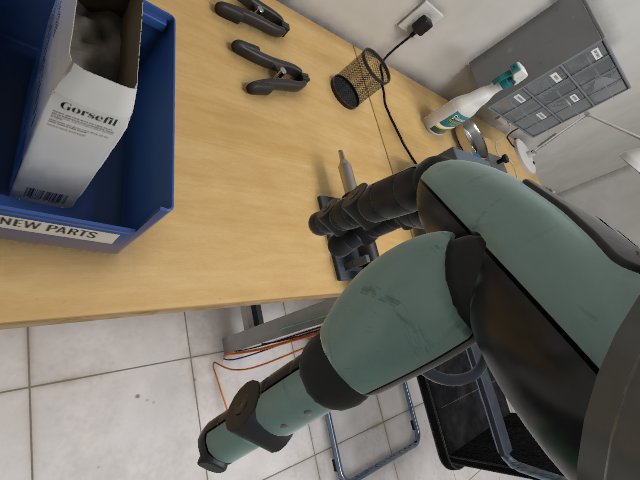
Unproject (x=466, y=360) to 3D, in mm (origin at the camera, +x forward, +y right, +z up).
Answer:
(1396, 507, -417)

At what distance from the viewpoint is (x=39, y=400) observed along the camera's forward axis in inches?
36.82

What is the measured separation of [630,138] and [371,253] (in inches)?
89.46

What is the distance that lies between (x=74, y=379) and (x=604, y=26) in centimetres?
174.7

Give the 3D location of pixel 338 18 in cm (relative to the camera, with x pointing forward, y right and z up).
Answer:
(92.7, 4.2, 50.8)

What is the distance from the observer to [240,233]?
0.549 m

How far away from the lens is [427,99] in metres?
1.225

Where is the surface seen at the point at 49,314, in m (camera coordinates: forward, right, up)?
(0.366, -0.245, -0.068)

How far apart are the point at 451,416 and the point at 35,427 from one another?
109.0 centimetres

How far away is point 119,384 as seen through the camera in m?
1.059

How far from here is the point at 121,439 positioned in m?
1.018

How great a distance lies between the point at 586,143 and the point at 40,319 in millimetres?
2436

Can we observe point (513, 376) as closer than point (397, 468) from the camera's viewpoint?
Yes

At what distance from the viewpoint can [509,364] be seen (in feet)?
0.201

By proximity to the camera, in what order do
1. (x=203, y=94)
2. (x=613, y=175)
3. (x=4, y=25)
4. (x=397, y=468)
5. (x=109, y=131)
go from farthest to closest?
(x=613, y=175) → (x=397, y=468) → (x=203, y=94) → (x=4, y=25) → (x=109, y=131)

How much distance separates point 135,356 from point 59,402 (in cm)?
19.9

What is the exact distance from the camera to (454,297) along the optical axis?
0.075 m

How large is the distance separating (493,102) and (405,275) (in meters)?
1.230

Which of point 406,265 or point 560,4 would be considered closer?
point 406,265

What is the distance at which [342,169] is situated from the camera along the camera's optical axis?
68.8cm

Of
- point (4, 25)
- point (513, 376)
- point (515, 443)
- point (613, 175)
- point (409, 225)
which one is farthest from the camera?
point (613, 175)

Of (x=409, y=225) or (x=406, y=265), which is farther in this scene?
(x=409, y=225)

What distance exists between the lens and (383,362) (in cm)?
8.2
